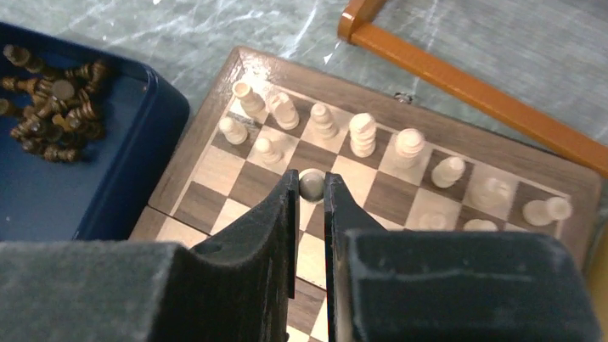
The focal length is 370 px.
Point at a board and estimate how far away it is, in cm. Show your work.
Position in the image: (218, 178)
Endpoints: (181, 142), (599, 192)
Size in the image = sqrt((599 - 181)^2 + (192 - 142)^2) = 421 px
True size: about 29.9 cm
Distance from the camera = focal length * true size / size in the image = 370 * 29.9 / 421 = 26.3 cm
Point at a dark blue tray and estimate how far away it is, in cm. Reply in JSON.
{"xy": [33, 199], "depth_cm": 30.3}
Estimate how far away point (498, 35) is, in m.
0.311
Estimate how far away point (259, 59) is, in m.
0.296
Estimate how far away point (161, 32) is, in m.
0.342
